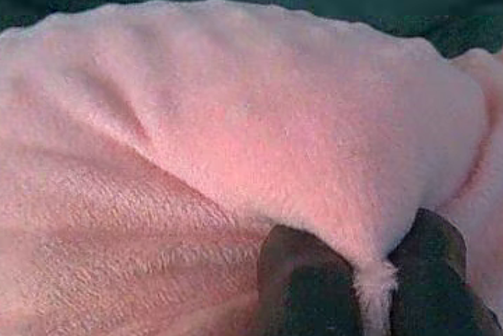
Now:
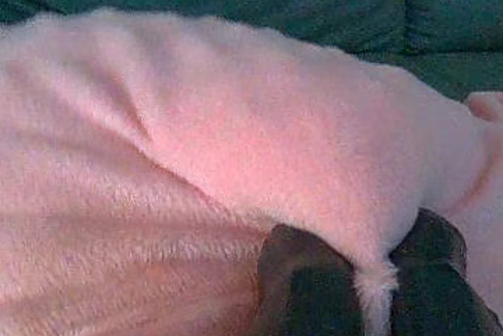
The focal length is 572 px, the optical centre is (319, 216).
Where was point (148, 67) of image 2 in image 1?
moved
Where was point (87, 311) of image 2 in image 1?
moved
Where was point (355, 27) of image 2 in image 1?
hidden
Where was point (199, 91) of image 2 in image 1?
moved
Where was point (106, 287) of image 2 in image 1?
moved
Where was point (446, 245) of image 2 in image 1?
on the gripper
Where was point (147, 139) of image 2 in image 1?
moved
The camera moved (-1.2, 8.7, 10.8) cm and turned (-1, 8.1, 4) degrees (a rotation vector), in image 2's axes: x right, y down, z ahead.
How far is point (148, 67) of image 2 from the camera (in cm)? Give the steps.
Same point in image 1: it moved, so can't triangulate
Estimated depth ≈ 11.4 cm
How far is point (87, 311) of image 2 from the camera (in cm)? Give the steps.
Same point in image 1: it moved, so can't triangulate
Estimated depth ≈ 9.2 cm
